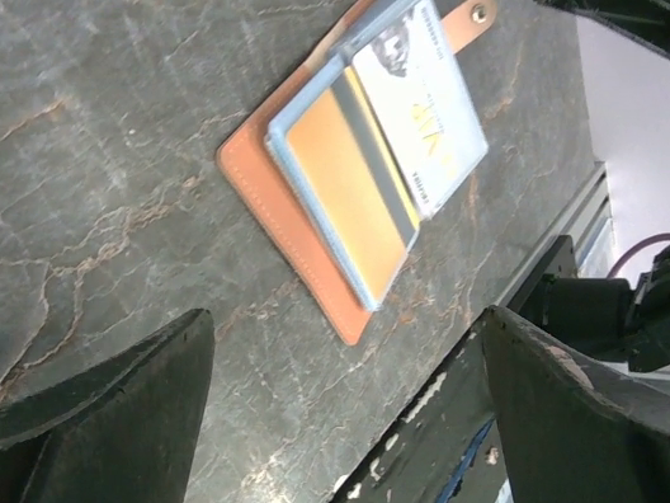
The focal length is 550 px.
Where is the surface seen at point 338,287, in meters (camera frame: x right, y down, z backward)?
(0.002, 0.015, -0.231)

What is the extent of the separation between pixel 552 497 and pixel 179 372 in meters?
0.08

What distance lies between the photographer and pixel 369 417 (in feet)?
0.83

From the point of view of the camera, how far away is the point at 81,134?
0.15 metres

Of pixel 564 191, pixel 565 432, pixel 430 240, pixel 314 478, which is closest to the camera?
pixel 565 432

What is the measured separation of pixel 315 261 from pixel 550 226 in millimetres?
323

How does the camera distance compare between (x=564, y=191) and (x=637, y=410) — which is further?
(x=564, y=191)

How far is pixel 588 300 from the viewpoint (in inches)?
15.21

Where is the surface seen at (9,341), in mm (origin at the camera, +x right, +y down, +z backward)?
(-79, 22, -135)

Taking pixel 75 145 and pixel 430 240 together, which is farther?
pixel 430 240

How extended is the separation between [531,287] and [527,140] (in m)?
0.12

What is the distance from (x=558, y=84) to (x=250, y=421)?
447mm

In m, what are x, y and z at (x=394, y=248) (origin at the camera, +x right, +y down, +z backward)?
(0.027, -0.001, -0.248)

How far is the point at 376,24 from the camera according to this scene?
229mm

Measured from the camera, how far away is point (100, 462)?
83 millimetres

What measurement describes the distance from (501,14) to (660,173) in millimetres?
348

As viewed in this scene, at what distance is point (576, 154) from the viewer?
547 mm

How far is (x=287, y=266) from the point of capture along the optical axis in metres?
0.21

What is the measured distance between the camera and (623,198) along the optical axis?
0.65 metres

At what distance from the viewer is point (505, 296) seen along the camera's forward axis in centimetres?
38.7

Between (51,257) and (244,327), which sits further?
(244,327)

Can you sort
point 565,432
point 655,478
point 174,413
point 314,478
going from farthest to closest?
point 314,478 > point 174,413 > point 565,432 > point 655,478

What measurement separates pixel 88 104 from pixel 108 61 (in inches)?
0.58
